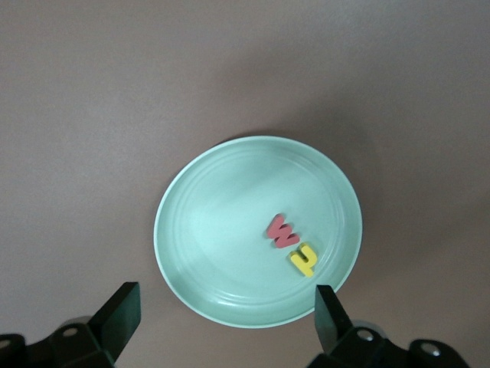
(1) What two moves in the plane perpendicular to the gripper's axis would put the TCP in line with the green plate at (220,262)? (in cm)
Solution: left 1.9; down 3.0
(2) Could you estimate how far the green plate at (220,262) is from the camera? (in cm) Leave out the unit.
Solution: 31.1
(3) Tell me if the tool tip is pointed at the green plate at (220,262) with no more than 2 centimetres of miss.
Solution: No.
